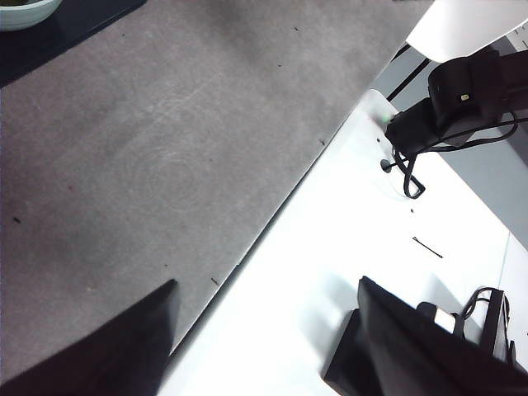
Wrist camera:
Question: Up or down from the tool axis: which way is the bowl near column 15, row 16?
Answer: Up

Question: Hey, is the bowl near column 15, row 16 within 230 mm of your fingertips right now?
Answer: No

